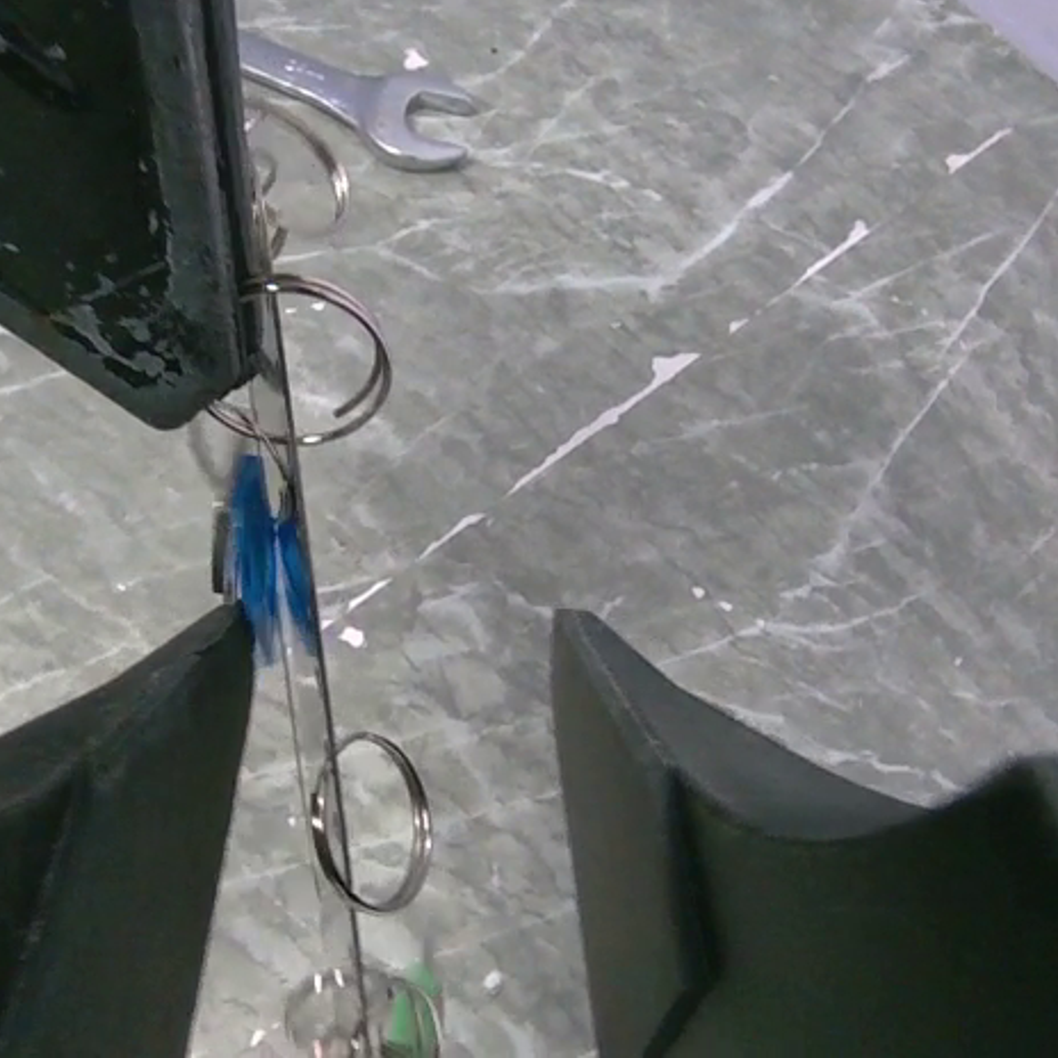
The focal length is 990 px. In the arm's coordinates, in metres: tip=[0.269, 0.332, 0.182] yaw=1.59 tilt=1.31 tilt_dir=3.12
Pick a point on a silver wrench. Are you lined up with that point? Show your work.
Silver wrench: pixel (365, 101)
Going straight down, the gripper lands at: (356, 804)
Gap right in the picture ≈ -0.007 m
Gap up in the picture ≈ 0.278 m
Picture right, in the arm's axes = (cos(yaw), sin(yaw)) = (cos(1.59), sin(1.59)) = (-0.019, 1.000)
Picture up, in the arm's axes = (-sin(yaw), cos(yaw)) = (-1.000, -0.019)
Move = gap right · picture right + gap up · picture up = -0.007 · (-0.019, 1.000) + 0.278 · (-1.000, -0.019) = (-0.278, -0.012) m
Goal = tip + move = (0.269, 0.332) + (-0.278, -0.012) = (-0.009, 0.320) m
Length of the move = √((-0.278)² + (-0.012)²) = 0.278 m
Lined up (within 0.02 m)? 0.278 ≥ 0.02, so no
